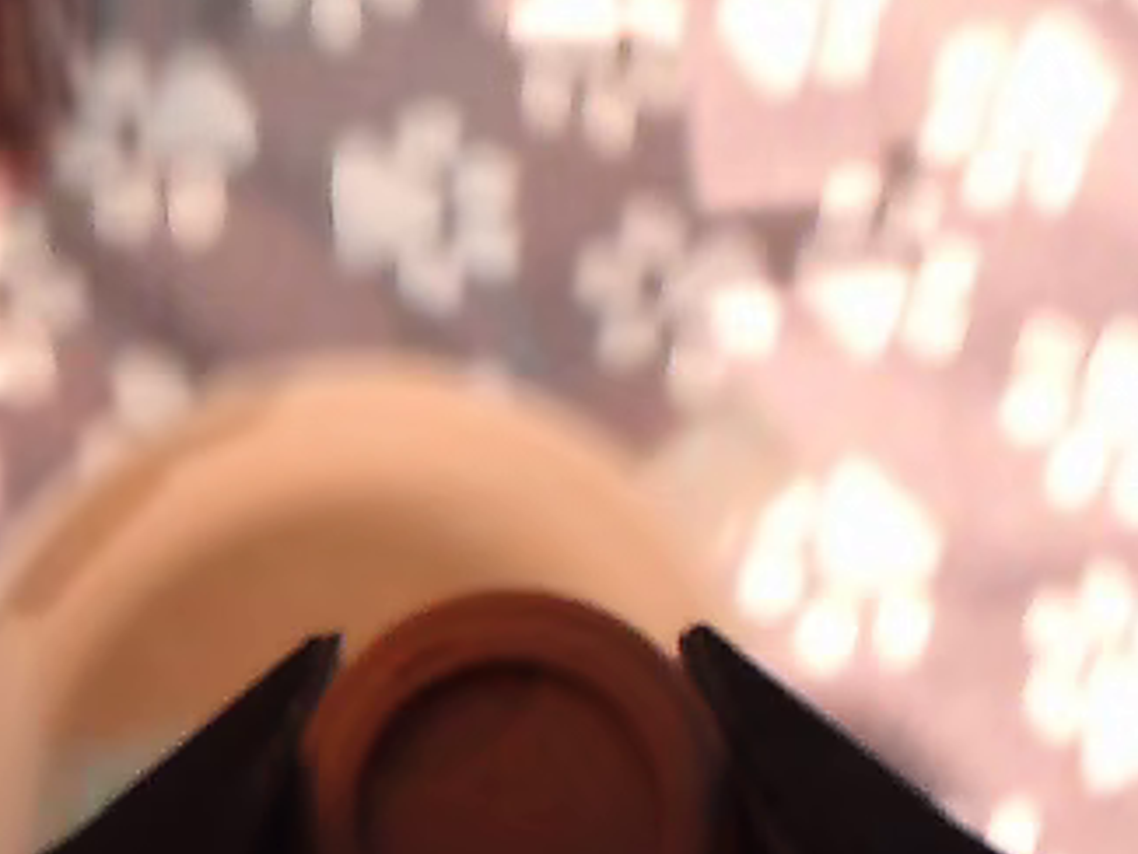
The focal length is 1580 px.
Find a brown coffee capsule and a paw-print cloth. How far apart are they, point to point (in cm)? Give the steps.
Brown coffee capsule: pixel (512, 757), depth ≈ 9.9 cm
Paw-print cloth: pixel (1066, 152), depth ≈ 27.3 cm
Difference across the image ≈ 11.8 cm
Depth difference = 27.3 - 9.9 = 17.4 cm
Distance = sqrt(difference across the image^2 + depth difference^2) = sqrt(11.8^2 + 17.4^2) = 21.0 cm
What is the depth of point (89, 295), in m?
0.241
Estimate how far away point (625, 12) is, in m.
0.270
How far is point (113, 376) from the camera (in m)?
0.238
